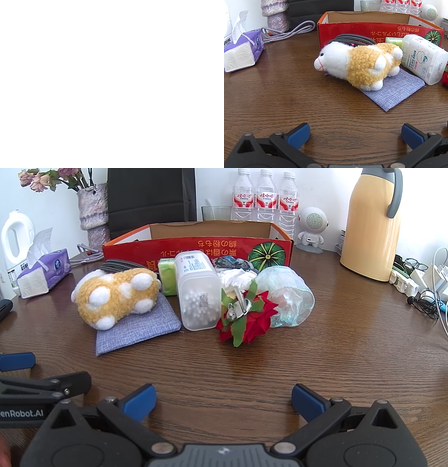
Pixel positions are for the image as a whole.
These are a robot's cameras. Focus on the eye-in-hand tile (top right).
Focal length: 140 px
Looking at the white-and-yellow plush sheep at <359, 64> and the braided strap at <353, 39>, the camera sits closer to the white-and-yellow plush sheep.
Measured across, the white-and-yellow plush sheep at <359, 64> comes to 6.0 cm.
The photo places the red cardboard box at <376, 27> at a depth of 29.7 cm.
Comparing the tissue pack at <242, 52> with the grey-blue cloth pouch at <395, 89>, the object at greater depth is the tissue pack.
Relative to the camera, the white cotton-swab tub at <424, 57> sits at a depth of 21.0 cm.
